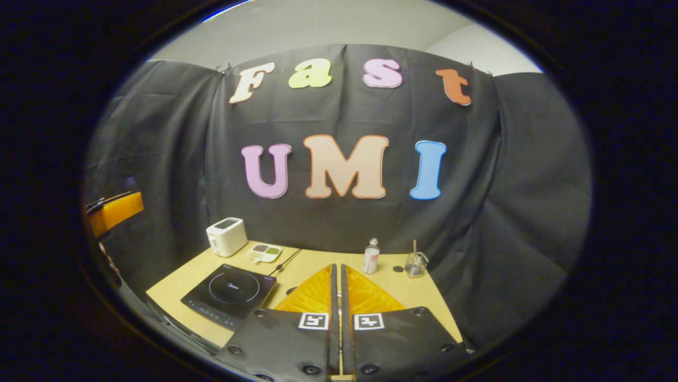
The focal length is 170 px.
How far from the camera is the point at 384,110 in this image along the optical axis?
27.92 inches

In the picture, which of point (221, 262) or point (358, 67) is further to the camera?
point (358, 67)

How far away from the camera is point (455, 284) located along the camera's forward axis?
79.2 centimetres

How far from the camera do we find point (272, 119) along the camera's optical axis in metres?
0.734

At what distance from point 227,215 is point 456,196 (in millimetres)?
1275

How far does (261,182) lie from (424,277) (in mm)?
933

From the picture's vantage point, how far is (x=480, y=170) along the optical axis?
2.389 ft

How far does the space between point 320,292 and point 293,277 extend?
2.066 ft

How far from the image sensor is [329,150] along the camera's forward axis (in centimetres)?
74.5

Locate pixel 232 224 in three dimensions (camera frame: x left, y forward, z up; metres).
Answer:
(0.539, 0.725, -0.164)

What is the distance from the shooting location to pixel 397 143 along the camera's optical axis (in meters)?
0.733

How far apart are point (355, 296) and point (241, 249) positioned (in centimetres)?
85.8

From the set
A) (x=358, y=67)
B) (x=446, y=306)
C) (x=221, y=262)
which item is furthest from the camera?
(x=358, y=67)

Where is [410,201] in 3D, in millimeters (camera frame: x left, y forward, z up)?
(-345, 780, -33)

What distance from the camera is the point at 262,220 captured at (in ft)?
2.690

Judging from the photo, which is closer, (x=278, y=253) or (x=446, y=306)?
(x=446, y=306)

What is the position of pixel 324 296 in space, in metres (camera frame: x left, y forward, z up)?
(0.009, 0.087, -0.071)

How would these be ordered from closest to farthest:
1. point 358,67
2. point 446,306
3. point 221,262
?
point 446,306
point 221,262
point 358,67

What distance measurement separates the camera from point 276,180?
782 mm

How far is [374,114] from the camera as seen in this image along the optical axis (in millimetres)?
715

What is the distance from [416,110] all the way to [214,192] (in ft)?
3.959

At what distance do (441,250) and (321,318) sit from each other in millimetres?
1022

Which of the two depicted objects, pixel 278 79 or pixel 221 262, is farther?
pixel 278 79
